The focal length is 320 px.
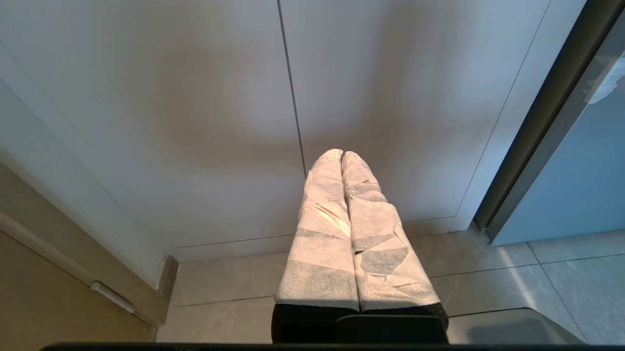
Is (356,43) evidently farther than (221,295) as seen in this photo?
No

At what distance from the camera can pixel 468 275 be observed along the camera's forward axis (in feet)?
3.37

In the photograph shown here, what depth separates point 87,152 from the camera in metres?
0.66

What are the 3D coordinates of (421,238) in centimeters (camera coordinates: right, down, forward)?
(39.0, 21.6, 111.7)

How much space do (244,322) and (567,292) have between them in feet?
3.23

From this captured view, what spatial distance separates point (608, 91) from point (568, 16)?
168 mm

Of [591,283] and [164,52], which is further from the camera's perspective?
[591,283]

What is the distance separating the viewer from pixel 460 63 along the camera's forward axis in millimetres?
623

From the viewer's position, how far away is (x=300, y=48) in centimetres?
56.5

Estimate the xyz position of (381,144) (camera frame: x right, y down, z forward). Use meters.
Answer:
(0.171, -0.077, 0.764)

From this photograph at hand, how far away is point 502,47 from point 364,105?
27.8 cm

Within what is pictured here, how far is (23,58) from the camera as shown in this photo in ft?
1.67

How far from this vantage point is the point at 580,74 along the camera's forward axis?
640mm

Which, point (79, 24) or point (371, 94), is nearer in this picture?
point (79, 24)

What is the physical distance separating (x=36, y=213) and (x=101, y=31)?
32.0 centimetres

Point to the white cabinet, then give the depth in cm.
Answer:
[196,97], 60.9 cm

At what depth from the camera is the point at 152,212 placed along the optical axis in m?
0.83

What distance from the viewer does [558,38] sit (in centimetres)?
60.8
